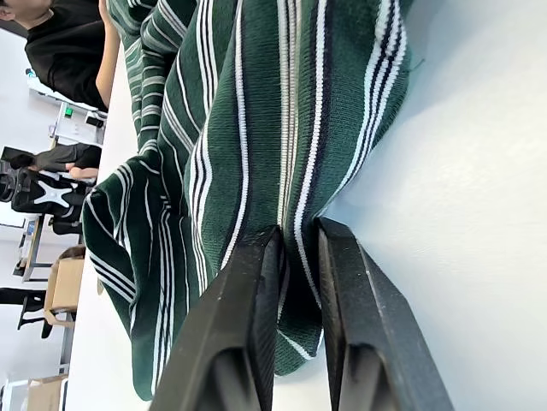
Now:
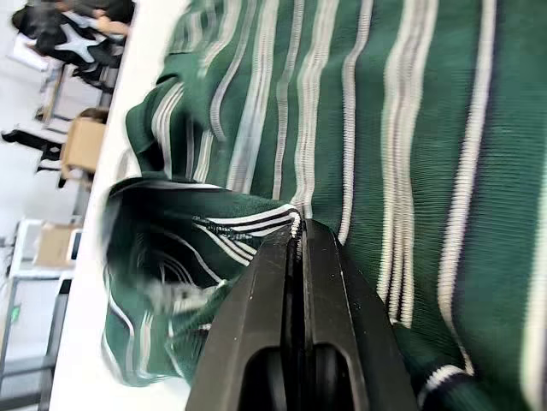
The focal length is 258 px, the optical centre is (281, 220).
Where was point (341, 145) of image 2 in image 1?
moved
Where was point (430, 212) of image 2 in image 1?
moved
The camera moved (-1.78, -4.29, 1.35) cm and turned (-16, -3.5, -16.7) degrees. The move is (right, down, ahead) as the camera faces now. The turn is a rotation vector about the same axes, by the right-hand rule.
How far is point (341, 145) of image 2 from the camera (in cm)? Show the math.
In image 1: it moved, so can't triangulate
Depth by eye ≈ 10.4 cm
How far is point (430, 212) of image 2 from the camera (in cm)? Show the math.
In image 1: it moved, so can't triangulate
Depth by eye ≈ 7.8 cm
